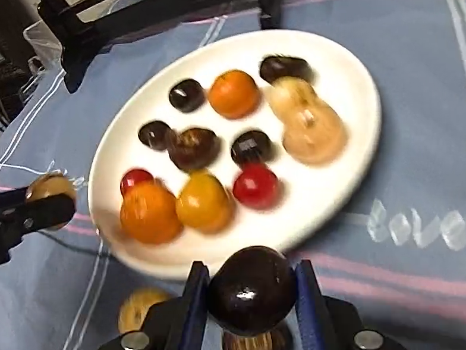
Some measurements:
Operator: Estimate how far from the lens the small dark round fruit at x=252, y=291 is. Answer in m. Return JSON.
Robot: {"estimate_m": 0.108}
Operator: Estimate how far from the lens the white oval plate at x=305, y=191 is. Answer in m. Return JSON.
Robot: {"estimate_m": 0.256}
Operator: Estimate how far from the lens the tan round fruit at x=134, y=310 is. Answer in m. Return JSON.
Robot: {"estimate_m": 0.225}
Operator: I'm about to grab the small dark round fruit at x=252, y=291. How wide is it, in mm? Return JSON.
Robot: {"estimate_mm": 31}
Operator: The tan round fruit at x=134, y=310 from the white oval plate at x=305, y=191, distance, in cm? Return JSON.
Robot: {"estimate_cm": 14.5}
